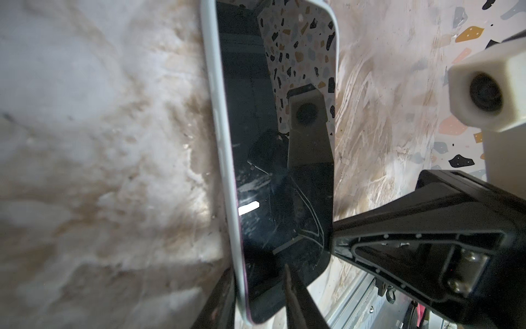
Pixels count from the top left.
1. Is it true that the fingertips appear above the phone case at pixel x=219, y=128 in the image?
Nope.
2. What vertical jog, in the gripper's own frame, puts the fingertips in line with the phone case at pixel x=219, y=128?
Up by 69 millimetres.
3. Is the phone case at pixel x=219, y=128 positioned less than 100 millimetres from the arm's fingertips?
Yep.
